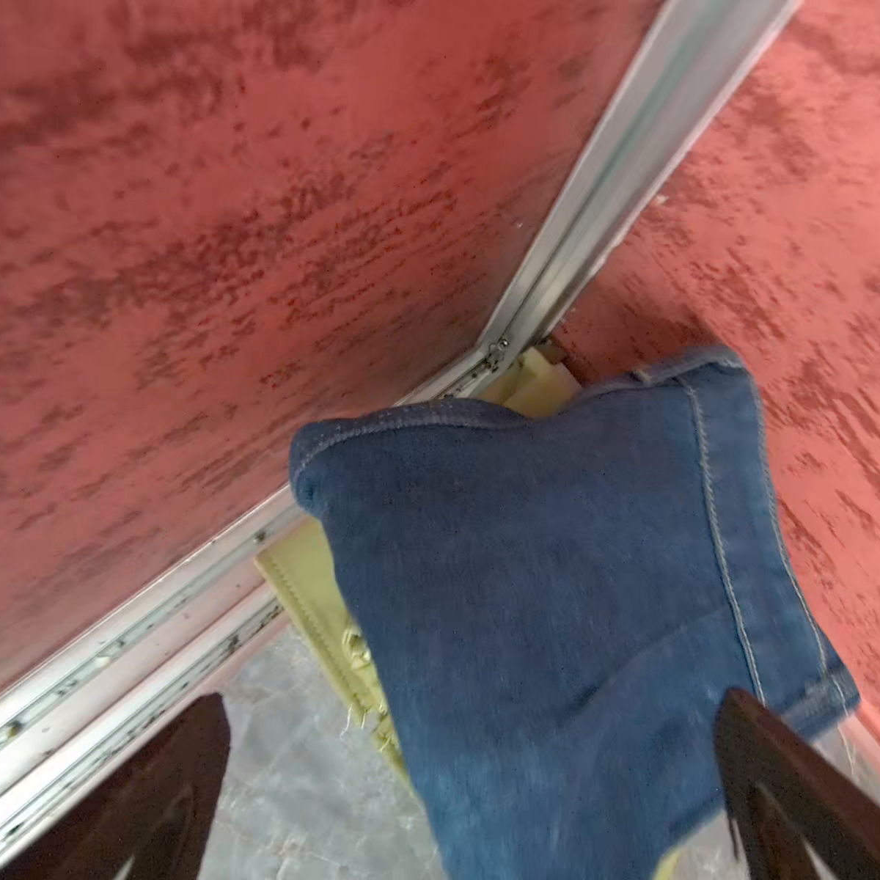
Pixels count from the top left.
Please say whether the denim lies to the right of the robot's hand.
Yes

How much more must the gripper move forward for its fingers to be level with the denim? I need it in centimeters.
9.4cm

